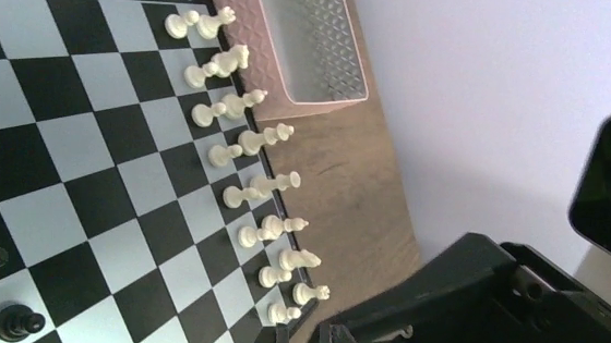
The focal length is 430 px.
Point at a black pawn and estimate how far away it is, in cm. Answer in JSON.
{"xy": [15, 322], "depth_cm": 17.7}
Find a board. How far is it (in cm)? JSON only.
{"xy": [93, 183], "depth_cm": 22.6}
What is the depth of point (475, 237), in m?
0.153
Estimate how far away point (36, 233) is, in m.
0.198
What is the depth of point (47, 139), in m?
0.210
